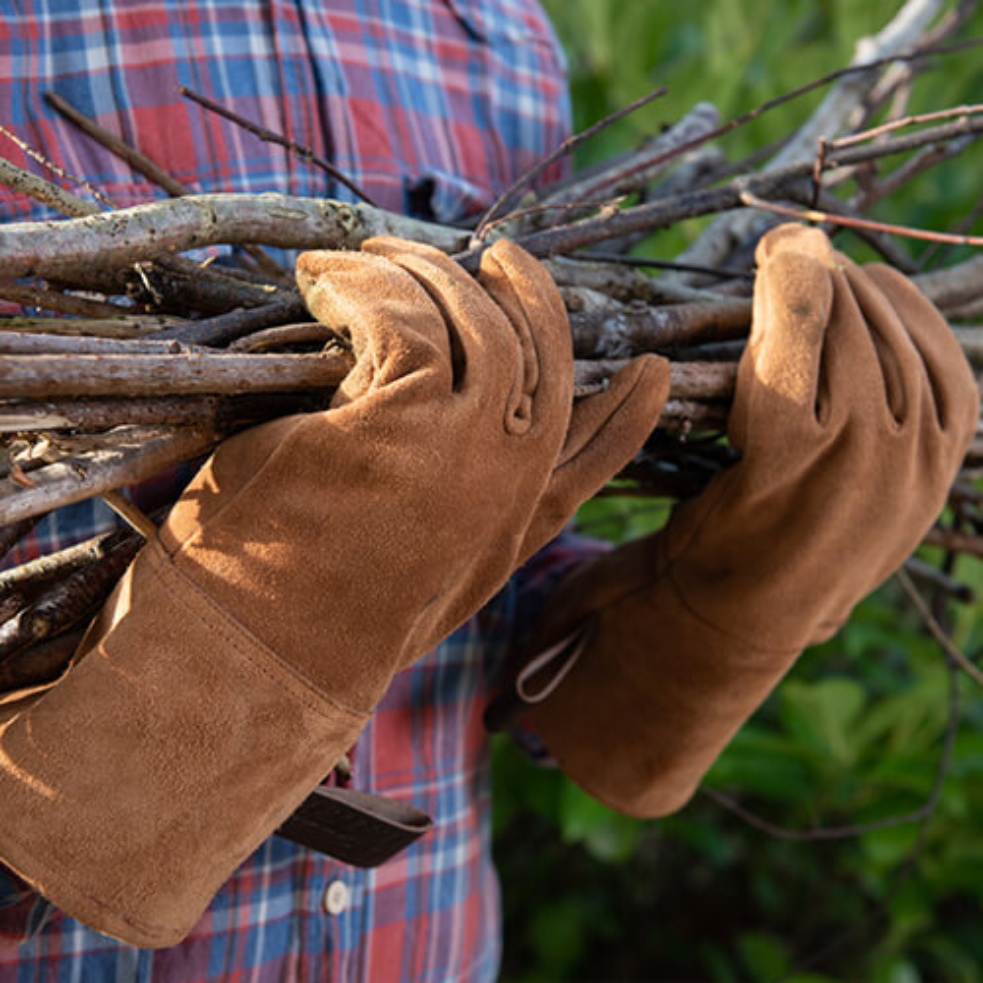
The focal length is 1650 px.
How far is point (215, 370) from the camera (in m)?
0.675
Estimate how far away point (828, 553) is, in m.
0.829
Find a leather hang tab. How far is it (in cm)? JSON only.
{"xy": [354, 826], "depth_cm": 79.9}
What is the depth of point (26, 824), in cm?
66.5
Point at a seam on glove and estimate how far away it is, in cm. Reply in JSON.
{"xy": [246, 639], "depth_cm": 68.0}
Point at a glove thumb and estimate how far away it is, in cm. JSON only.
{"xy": [600, 443], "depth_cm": 76.8}
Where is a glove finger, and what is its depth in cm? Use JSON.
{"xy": [783, 345], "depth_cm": 79.6}
